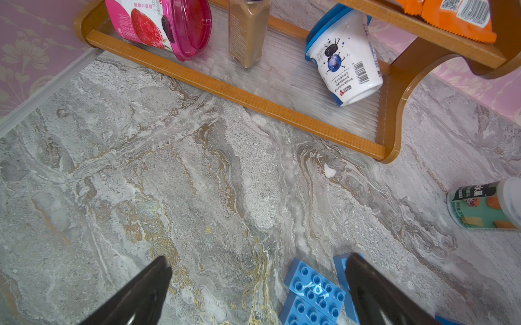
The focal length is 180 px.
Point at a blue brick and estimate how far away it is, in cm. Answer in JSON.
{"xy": [304, 281], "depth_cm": 20.8}
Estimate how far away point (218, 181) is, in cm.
24.4
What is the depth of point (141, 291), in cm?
7.3
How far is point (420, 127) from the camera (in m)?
0.339
